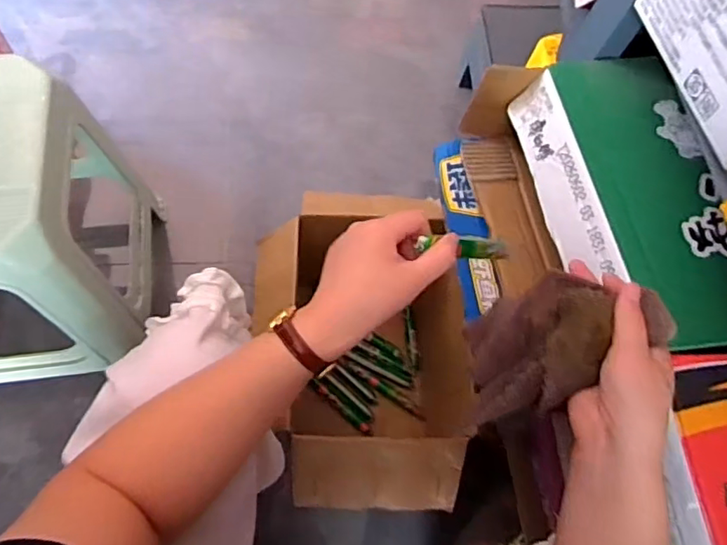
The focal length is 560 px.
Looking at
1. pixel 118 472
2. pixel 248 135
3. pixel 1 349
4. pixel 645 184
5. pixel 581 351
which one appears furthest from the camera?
pixel 248 135

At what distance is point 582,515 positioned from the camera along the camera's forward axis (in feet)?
1.361

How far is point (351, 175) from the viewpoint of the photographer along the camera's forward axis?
1.121 meters

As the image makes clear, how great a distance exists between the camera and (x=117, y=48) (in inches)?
45.22

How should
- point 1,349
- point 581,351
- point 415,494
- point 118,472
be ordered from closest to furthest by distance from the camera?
1. point 118,472
2. point 581,351
3. point 415,494
4. point 1,349

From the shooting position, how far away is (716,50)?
0.511 m

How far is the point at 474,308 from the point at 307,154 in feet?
1.786

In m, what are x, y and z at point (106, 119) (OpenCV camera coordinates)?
(-0.550, -0.326, 1.134)

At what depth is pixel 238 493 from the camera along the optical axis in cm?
51.0

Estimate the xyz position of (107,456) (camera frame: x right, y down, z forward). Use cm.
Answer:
(-18.2, 12.9, 39.0)

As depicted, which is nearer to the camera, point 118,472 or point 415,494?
point 118,472

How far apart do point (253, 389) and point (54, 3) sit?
1.218 metres

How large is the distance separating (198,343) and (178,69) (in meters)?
0.877

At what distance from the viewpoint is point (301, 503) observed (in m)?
0.708

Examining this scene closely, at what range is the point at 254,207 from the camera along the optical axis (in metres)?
1.117

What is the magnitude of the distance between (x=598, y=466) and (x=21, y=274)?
1.842 ft

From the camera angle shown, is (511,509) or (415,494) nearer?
(415,494)

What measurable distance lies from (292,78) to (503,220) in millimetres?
581

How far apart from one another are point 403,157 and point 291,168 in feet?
0.746

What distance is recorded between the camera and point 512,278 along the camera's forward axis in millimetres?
720

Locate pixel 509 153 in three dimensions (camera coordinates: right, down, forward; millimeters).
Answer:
(199, -166, 792)

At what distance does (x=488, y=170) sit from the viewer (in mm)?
782
